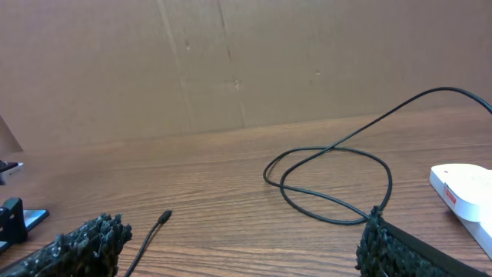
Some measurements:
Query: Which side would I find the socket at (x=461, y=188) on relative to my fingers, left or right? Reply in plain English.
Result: Compared with the jaws, the socket at (x=461, y=188) is off to the right.
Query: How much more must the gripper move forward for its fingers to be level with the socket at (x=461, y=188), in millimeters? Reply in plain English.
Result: Counting only the direction the gripper points, the socket at (x=461, y=188) is ahead of the jaw tips by 148 millimeters.
